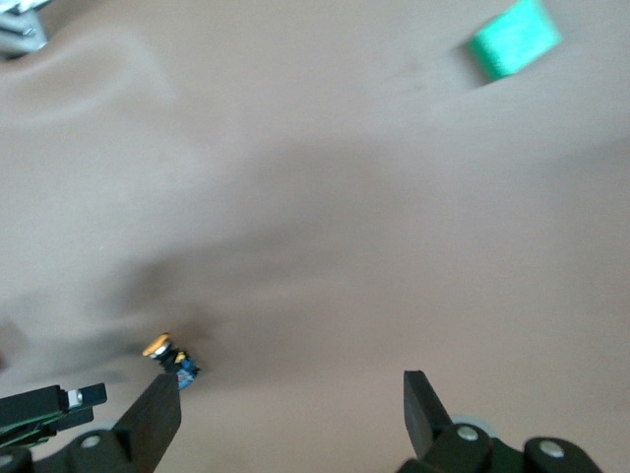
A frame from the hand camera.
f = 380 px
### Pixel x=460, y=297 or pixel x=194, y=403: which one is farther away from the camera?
Pixel x=194, y=403.

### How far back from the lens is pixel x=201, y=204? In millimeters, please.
484 mm.

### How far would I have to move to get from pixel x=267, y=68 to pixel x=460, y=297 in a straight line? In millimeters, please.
352 mm.

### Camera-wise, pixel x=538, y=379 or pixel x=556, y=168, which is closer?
Pixel x=556, y=168.

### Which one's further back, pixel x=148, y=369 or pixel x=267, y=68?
Pixel x=148, y=369.

